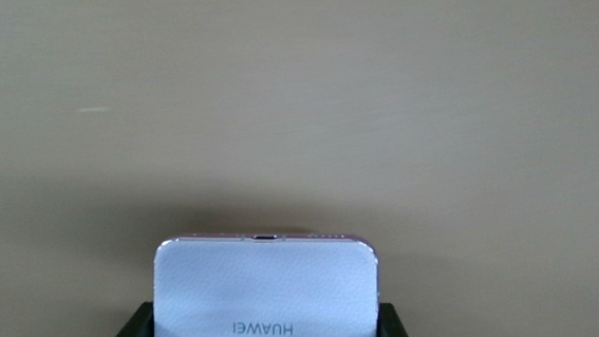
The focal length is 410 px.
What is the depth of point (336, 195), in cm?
18.9
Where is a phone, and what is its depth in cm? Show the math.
Pixel: (264, 318)
Edge pixels: (154, 322), (376, 322)
Size in pixels = 376 - 154 = 222 px
Actual size ~ 7.0 cm
Depth = focal length * actual size / size in pixels = 410 * 7.0 / 222 = 12.9 cm
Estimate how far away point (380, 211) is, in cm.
19.0
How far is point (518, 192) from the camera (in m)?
0.192
